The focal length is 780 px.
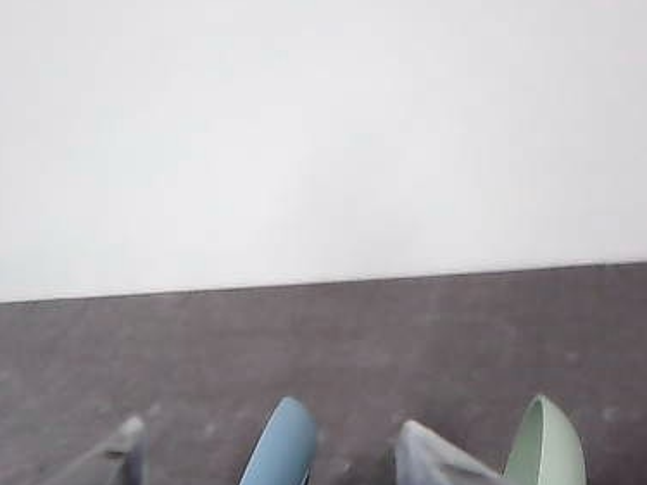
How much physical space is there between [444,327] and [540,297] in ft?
0.305

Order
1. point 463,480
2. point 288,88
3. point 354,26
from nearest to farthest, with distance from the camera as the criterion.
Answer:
point 463,480 → point 354,26 → point 288,88

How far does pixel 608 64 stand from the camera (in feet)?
2.189

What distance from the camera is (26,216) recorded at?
962mm

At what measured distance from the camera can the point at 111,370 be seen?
2.781 ft

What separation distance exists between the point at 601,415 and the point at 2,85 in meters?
0.694

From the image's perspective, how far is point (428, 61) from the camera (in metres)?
0.710

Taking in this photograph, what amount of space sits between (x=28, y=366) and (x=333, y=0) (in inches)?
21.48

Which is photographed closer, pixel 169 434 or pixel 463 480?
pixel 463 480

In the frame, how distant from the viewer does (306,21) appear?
28.43 inches

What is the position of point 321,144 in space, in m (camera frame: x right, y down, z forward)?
(-0.002, -0.098, 0.788)

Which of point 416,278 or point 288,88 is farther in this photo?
point 416,278

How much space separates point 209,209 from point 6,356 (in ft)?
1.067

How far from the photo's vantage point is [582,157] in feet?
2.352

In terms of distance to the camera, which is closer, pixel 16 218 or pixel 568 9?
pixel 568 9

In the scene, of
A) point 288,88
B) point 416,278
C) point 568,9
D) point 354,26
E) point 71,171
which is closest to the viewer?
point 568,9

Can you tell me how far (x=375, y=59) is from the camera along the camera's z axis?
0.723 meters

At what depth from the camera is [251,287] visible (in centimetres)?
91.2

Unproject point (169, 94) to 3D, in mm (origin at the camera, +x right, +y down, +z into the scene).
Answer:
(-158, -153, 805)

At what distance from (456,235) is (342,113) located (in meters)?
0.170

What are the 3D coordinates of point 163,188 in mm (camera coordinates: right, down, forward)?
(-182, -61, 878)

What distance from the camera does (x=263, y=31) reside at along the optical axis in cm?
73.9

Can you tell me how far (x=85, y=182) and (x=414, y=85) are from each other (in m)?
0.409
